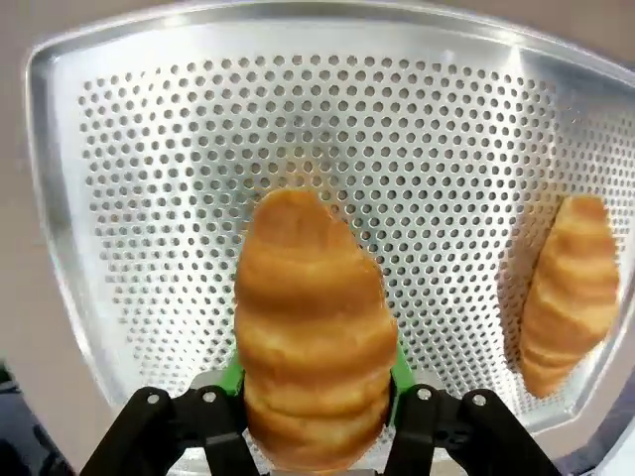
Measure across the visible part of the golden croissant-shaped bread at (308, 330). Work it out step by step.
Actual size ≈ 5.0 cm
Opposite edges: (235, 330), (396, 330)
Size in the image = 396 − 235 = 161 px
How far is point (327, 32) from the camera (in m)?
0.14
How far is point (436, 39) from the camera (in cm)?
14.3
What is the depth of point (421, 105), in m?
0.15
